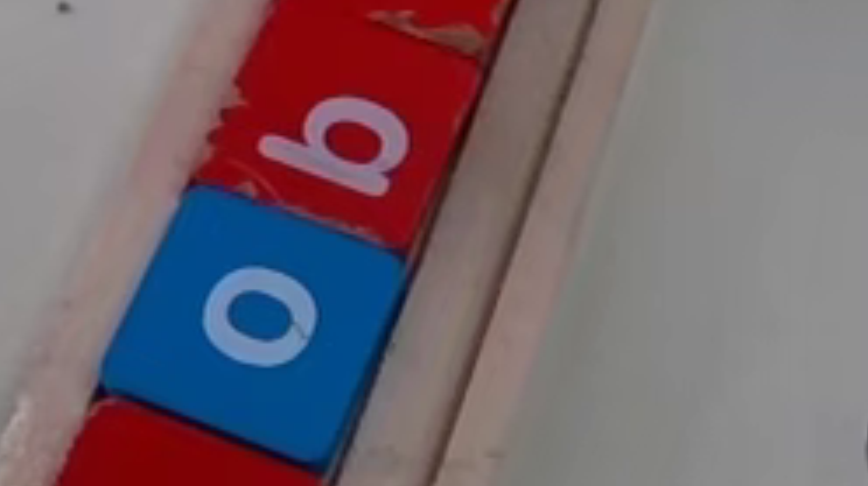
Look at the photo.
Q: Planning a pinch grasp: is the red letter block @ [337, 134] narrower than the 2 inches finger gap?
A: yes
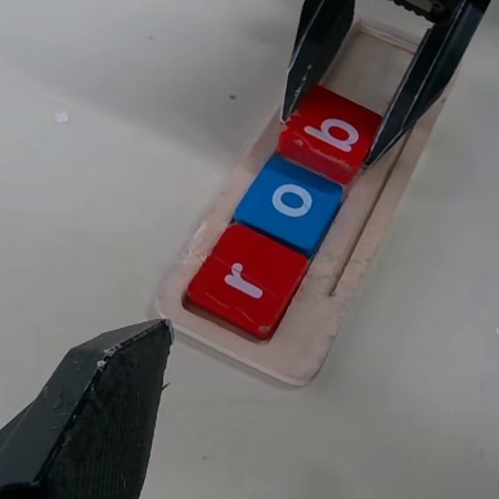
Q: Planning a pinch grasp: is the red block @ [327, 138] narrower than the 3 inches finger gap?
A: yes
